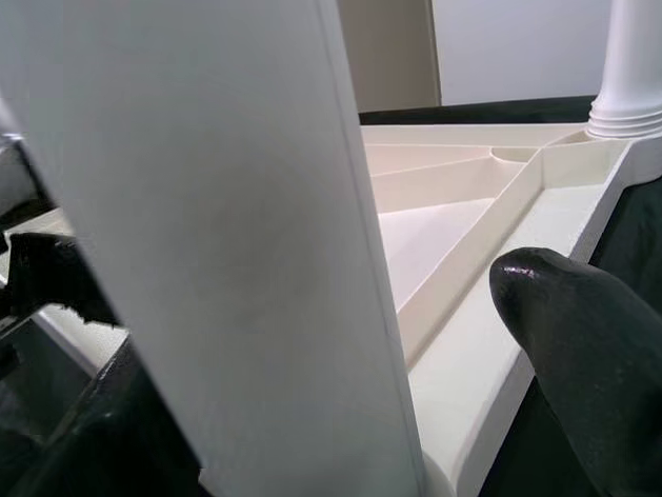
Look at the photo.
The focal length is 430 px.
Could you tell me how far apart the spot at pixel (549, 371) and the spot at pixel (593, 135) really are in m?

0.395

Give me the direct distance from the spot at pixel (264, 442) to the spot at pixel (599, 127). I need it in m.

0.435

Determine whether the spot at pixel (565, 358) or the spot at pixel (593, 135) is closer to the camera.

spot at pixel (565, 358)

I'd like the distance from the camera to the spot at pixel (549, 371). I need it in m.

0.076

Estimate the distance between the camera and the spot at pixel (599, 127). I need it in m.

0.387

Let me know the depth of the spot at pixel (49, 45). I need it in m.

0.052

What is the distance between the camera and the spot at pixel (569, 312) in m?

0.072

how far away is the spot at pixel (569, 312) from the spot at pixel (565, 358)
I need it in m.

0.008

